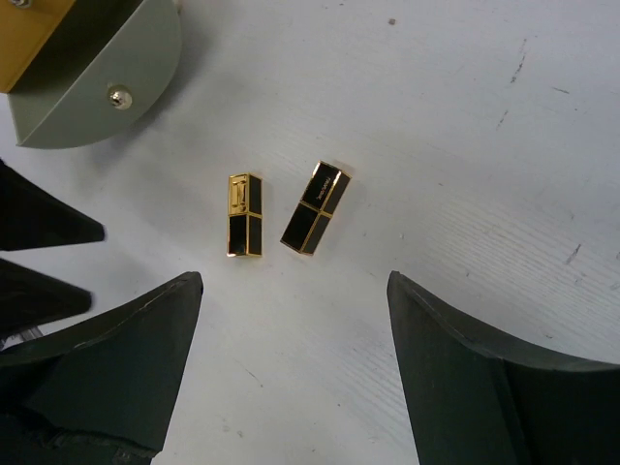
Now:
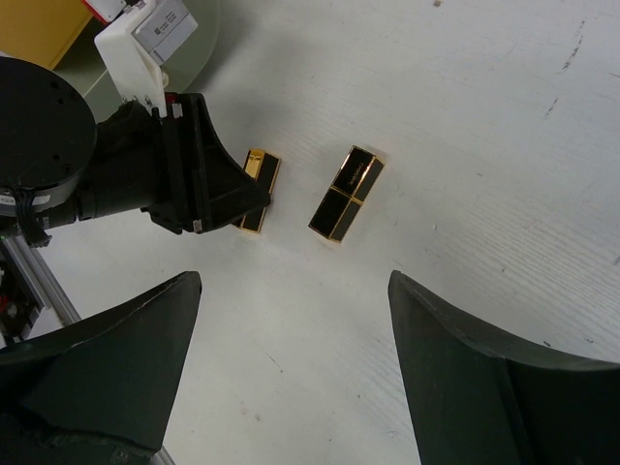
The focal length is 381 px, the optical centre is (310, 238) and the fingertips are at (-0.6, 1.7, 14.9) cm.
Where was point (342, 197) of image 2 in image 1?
[311, 211]
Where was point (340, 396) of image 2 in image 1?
[320, 406]
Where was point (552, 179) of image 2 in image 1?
[507, 187]
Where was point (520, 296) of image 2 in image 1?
[485, 299]
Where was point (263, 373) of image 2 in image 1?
[243, 389]
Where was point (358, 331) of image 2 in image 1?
[335, 341]
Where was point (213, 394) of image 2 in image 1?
[194, 414]
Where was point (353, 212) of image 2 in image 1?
[322, 225]
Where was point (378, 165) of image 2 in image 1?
[344, 178]
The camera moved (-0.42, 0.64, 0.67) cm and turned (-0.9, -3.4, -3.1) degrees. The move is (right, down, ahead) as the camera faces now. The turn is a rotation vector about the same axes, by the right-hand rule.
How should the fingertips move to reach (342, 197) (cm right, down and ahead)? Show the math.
Match in image 1: (311, 211)
Lens distortion: small
Corrected for the turn = (311, 211) rotated by (0.9, 3.4, 3.1) degrees = (335, 206)
Disparity in y = 206 - 197 = 9 px, too small to triangulate
Estimated depth ~ 29.5 cm
Right of the camera = (x - centre x) * depth / focal length = (342 - 310) * 29.5 / 381 = 2.5 cm
Down from the camera = (y - centre y) * depth / focal length = (197 - 238) * 29.5 / 381 = -3.2 cm
Offset = (right, down, depth) - fingertips = (2.5, -3.2, 29.5) - (-0.6, 1.7, 14.9) = (3.1, -4.9, 14.6) cm
Would closing now pinch that exact spot? no
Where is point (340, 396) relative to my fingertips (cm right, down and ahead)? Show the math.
Match in image 1: (320, 406)
Lens distortion: small
Corrected for the turn = (320, 406) rotated by (0.9, 3.4, 3.1) degrees = (334, 400)
Disparity in x = 334 - 340 = -6 px, too small to triangulate
Estimated depth ~ 29.6 cm
Right of the camera = (x - centre x) * depth / focal length = (340 - 310) * 29.6 / 381 = 2.3 cm
Down from the camera = (y - centre y) * depth / focal length = (396 - 238) * 29.6 / 381 = 12.3 cm
Offset = (right, down, depth) - fingertips = (2.3, 12.3, 29.6) - (-0.6, 1.7, 14.9) = (2.9, 10.6, 14.7) cm
Would closing now pinch that exact spot? no
